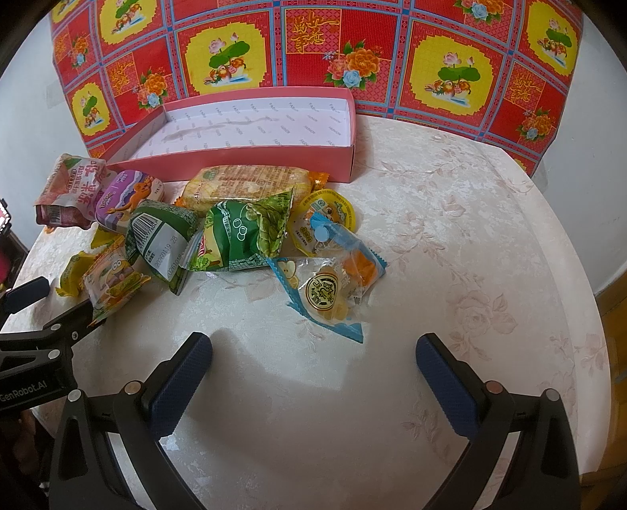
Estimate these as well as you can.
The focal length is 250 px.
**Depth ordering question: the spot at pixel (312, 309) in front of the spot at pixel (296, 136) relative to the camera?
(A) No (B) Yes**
B

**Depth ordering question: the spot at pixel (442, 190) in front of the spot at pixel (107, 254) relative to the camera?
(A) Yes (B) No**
B

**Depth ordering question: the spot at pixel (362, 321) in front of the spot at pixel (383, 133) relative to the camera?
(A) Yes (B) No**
A

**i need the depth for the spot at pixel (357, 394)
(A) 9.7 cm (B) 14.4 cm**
A

